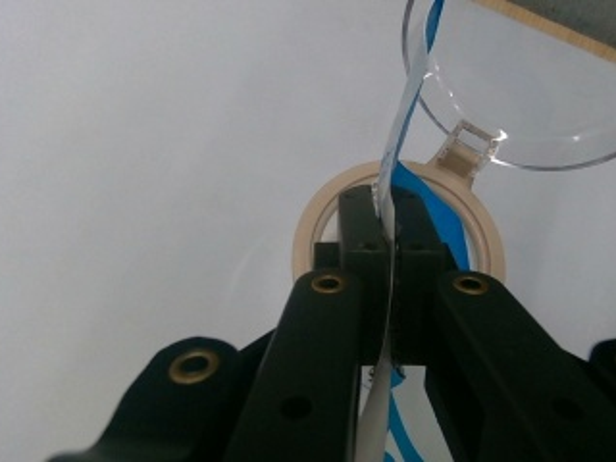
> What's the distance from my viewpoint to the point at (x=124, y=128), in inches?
10.8
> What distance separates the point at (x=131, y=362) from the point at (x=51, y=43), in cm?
21.9
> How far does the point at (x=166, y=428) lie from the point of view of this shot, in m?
0.053
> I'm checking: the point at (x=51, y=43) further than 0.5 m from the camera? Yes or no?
no
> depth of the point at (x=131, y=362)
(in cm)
23.2
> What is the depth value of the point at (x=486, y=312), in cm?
6.8
